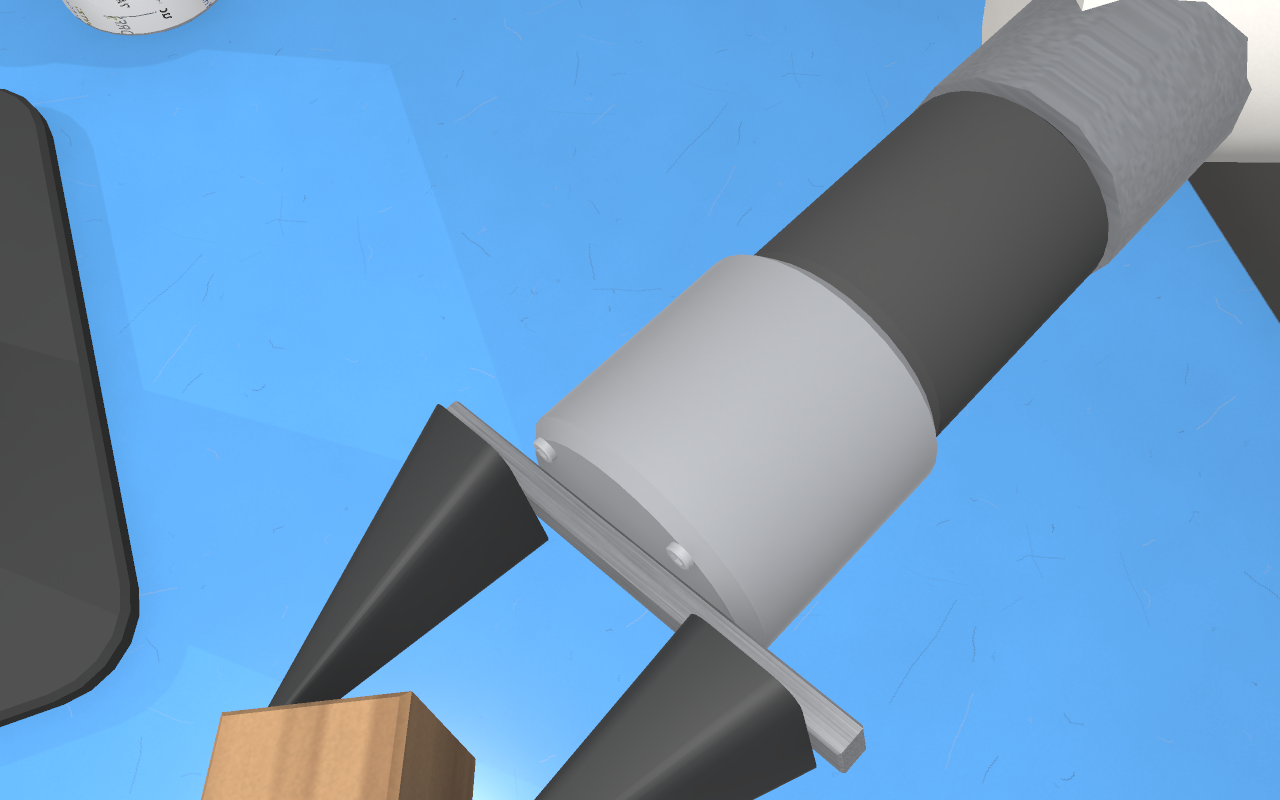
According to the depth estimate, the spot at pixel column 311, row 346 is 34.4 centimetres from the camera.
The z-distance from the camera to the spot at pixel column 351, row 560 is 19.3 centimetres.
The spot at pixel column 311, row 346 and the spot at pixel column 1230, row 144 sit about 26.3 centimetres from each other.
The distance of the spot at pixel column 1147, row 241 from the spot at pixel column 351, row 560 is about 28.9 centimetres.
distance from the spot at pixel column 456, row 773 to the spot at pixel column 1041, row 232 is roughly 14.3 centimetres
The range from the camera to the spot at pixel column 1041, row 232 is 19.9 centimetres.
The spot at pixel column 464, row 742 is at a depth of 29.7 centimetres.
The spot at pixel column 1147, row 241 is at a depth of 35.8 centimetres.
